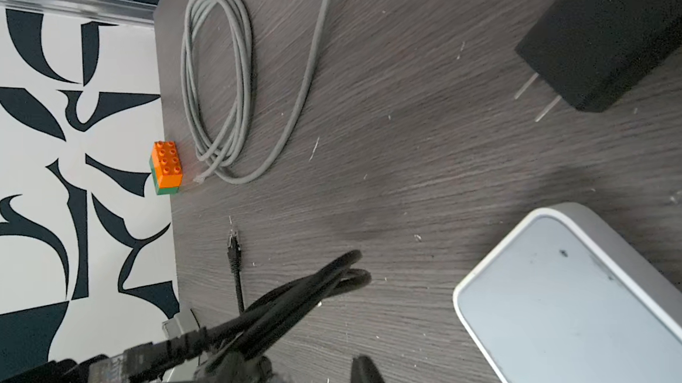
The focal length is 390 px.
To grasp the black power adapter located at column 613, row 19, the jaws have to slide right.
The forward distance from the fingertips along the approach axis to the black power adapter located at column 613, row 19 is 73 millimetres.
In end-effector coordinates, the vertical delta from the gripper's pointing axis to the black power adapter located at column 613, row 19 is 65 millimetres up.
